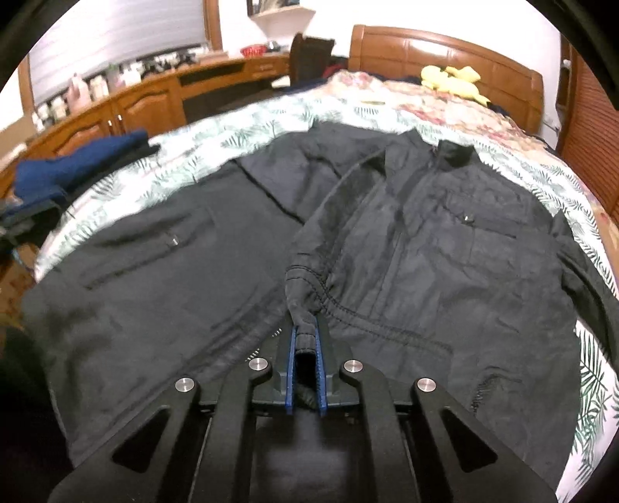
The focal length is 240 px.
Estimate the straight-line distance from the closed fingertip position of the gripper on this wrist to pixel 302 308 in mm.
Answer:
9

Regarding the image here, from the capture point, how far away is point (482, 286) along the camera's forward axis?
0.17m

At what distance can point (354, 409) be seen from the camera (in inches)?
2.45

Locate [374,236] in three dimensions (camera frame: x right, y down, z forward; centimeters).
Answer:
(6.2, -1.8, 19.9)

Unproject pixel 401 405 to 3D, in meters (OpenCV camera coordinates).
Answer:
(0.031, 0.048, 0.060)

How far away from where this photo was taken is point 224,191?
0.922ft

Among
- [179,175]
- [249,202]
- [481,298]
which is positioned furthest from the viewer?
[179,175]

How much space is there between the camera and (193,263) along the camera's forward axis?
195 mm

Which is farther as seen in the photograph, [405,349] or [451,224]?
[451,224]

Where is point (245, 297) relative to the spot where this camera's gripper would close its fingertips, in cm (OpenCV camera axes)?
(-4.3, -0.7, 4.0)

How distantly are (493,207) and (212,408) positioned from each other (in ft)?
1.19

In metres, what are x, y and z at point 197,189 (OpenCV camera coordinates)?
(-0.143, -0.092, 0.290)

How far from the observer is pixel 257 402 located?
6.1 centimetres

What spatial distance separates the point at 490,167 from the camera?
32.7cm

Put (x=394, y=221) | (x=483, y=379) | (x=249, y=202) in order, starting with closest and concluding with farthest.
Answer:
1. (x=483, y=379)
2. (x=394, y=221)
3. (x=249, y=202)

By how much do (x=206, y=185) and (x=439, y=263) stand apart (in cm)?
29.5

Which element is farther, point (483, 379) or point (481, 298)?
point (481, 298)

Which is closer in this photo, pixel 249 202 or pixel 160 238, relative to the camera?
pixel 160 238

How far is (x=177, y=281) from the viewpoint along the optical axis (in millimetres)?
178

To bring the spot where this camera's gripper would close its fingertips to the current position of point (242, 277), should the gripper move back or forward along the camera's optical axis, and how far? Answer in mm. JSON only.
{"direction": "forward", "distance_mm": 55}

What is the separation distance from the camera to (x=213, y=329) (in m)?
0.15

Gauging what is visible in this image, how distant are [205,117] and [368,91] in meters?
0.94

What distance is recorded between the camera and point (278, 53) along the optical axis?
1452 mm

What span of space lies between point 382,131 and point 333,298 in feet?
1.35

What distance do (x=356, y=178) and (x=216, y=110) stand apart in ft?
4.58

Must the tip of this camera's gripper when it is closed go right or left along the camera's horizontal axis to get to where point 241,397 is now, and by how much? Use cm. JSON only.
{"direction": "left", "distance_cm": 1.9}

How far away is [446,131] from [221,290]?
72.2 centimetres
